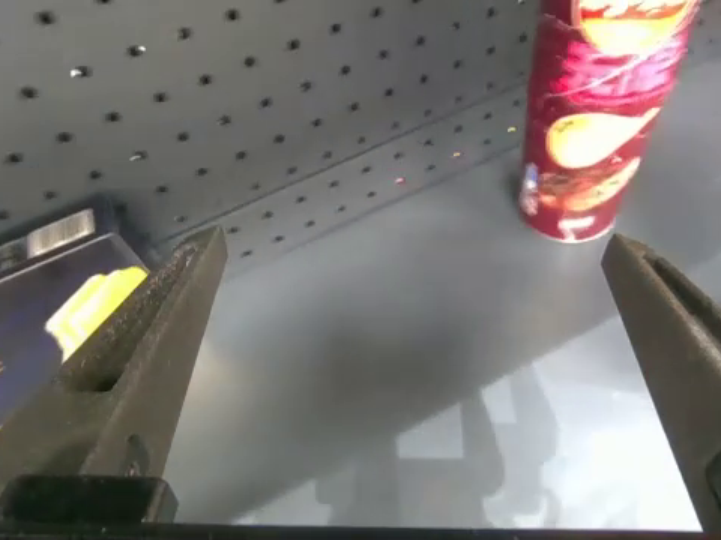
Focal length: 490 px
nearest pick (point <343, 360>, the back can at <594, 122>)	back can at <594, 122>
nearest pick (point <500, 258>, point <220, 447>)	point <220, 447>
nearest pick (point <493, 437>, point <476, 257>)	point <493, 437>
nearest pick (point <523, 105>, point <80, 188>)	point <80, 188>
